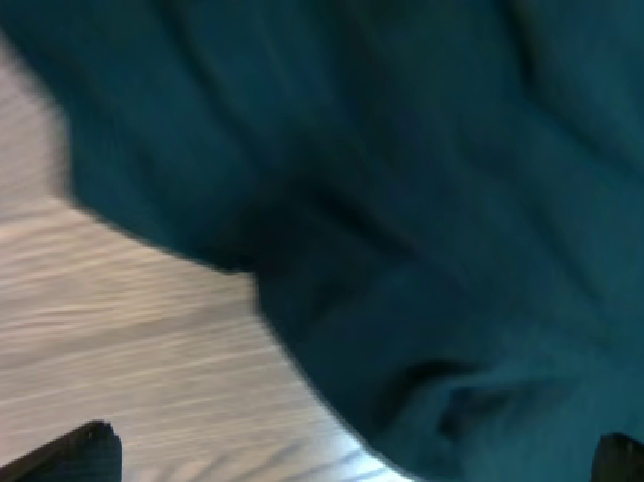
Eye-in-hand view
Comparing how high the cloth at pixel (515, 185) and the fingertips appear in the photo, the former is higher.
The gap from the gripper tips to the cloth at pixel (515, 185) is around 15.9 cm.
